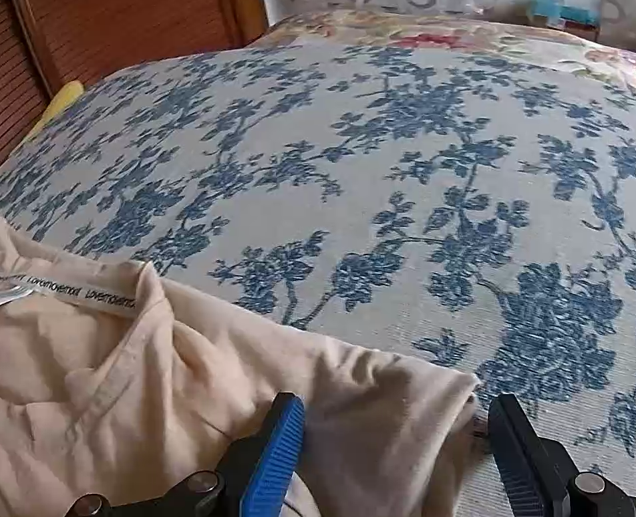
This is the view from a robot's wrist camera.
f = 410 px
What depth does the camera see the spot at pixel column 376, row 186 at? A rough figure will do.
19 cm.
Quick one: depth of the spot at pixel column 232, row 44? A rough figure will do.
125 cm.
Tell me how far into the scene the spot at pixel column 67, row 402 sits, measured from the camera. A rough figure will do.
12 cm.
Work out how far the spot at pixel column 450, row 193 is from the camera's viewpoint. A rough figure will do.
18 cm.
The spot at pixel column 406, row 358 is how far from the camera? A rough figure will do.
12 cm.
